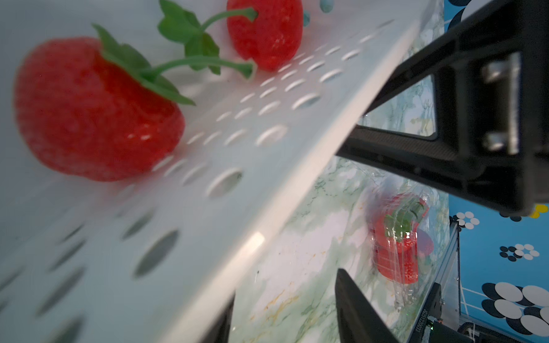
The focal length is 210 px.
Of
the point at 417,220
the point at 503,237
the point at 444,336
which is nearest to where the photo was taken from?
the point at 417,220

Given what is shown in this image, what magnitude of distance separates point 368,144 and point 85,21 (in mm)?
121

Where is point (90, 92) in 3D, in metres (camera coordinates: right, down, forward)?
(-0.050, -0.020, 0.058)

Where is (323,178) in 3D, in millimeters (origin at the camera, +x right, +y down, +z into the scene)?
(42, 5, 174)

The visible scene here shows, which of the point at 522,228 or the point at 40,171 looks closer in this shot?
the point at 40,171

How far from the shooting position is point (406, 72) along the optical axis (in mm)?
82

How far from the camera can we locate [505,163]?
64 mm

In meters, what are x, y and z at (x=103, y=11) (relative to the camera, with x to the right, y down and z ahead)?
(-0.063, -0.056, 0.077)

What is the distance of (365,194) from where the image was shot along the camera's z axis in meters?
0.221

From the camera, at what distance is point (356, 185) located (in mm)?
209

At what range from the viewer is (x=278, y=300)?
0.488 ft

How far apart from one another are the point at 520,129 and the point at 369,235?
0.631 ft

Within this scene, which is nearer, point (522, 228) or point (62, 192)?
point (62, 192)

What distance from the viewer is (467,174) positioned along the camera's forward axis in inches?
2.94

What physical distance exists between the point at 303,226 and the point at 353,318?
89 millimetres

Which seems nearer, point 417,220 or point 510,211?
point 510,211

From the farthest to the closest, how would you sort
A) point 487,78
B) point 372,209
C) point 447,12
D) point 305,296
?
point 447,12
point 372,209
point 305,296
point 487,78

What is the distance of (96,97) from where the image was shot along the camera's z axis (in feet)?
0.191

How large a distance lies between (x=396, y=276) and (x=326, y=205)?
114 millimetres

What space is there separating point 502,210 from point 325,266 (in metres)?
0.136

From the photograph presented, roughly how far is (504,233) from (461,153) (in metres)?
0.652

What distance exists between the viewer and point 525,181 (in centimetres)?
6.1

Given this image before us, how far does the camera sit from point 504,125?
6.2 centimetres
